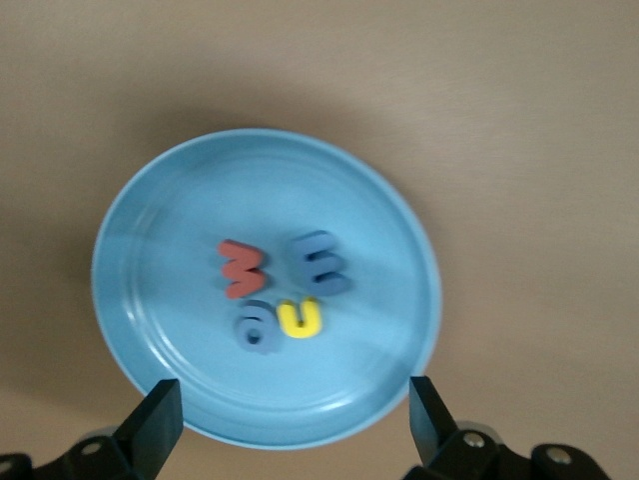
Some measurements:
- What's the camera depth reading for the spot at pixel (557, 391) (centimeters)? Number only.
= 24.8
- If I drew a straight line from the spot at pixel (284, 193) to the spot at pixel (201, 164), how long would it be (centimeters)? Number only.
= 4.7
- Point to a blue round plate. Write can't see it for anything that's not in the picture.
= (150, 229)
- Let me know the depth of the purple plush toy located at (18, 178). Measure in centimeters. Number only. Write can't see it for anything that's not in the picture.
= can't see it
